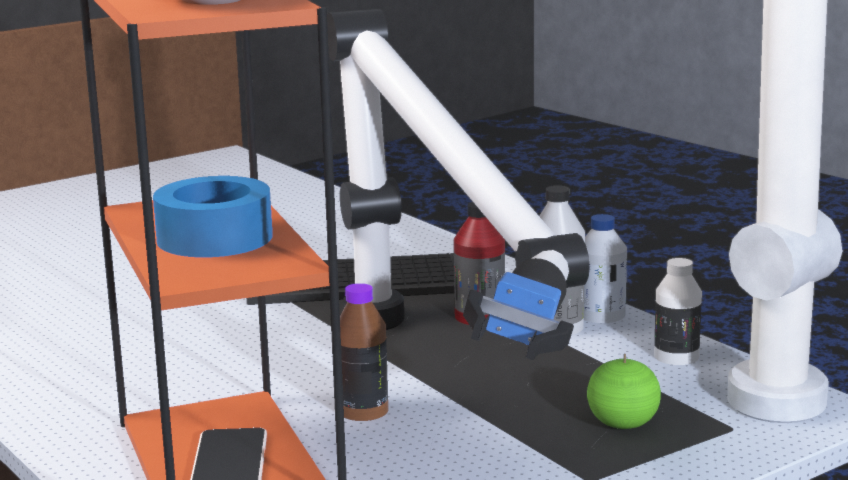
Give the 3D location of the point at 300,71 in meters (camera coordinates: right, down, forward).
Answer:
(-0.463, -0.632, 5.574)

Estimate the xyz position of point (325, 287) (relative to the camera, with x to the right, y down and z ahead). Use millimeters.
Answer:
(-135, 65, 2031)

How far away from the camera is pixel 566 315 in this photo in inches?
74.12

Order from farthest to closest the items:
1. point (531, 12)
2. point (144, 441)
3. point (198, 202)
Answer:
point (531, 12)
point (144, 441)
point (198, 202)

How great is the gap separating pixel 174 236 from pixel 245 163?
1268mm

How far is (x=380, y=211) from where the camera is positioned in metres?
1.877

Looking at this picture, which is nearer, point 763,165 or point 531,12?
point 763,165

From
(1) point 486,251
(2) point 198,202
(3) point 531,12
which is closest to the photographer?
(2) point 198,202

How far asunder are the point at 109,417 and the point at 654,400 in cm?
61.5

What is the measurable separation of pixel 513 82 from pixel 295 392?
469.7 centimetres

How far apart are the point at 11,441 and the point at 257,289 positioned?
45.0 cm

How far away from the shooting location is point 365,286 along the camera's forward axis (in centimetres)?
165.5

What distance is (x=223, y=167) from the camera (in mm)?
2666

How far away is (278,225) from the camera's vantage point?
151.5 centimetres

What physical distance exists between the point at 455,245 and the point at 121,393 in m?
0.488

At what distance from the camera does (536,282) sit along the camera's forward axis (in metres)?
1.538

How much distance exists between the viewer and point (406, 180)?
542.4 centimetres

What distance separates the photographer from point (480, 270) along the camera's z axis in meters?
1.907

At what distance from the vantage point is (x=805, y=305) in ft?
5.338

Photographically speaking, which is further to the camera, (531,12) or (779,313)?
(531,12)

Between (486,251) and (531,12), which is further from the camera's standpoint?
(531,12)

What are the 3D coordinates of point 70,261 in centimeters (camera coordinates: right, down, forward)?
(-52.4, 3.2, 220.4)

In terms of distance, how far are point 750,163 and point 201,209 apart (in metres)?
4.374
